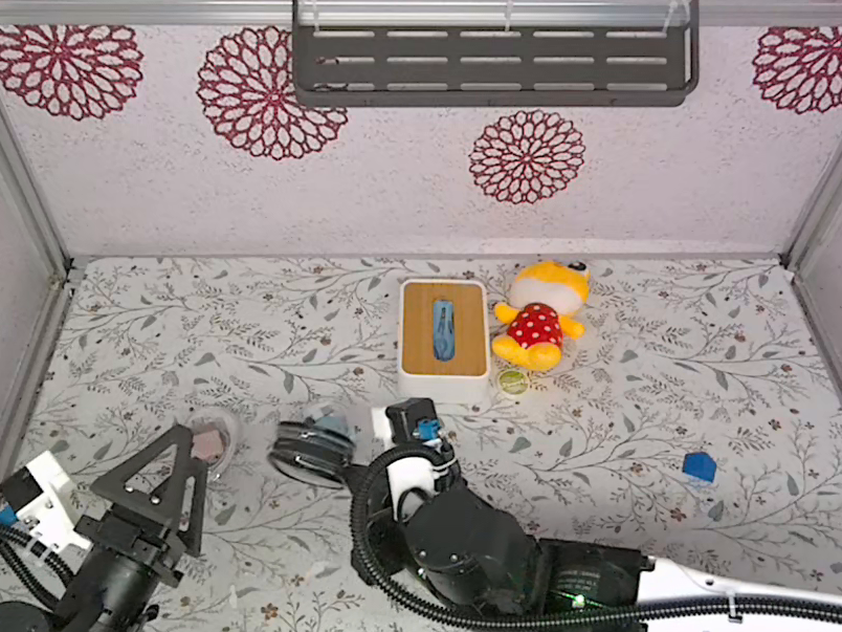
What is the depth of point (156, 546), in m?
0.551
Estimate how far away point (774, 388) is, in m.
1.087
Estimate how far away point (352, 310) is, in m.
1.178
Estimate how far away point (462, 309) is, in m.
1.106
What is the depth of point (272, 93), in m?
1.058
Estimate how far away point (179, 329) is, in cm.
115.5
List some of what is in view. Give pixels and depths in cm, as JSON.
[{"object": "yellow plush toy", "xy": [539, 317], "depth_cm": 108.4}, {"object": "small blue cube", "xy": [699, 463], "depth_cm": 100.4}, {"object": "white wooden-top tissue box", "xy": [445, 323], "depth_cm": 111.1}]
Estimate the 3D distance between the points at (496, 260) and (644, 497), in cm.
45.1
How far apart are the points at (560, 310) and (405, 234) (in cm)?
30.0
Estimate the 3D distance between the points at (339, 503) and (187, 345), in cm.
34.2
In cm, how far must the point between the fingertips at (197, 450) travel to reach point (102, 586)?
12.6
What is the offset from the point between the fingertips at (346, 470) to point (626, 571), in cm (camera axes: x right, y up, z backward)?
19.7, -3.6, 18.0
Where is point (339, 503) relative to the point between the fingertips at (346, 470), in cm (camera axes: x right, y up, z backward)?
-2.5, -9.0, -27.7
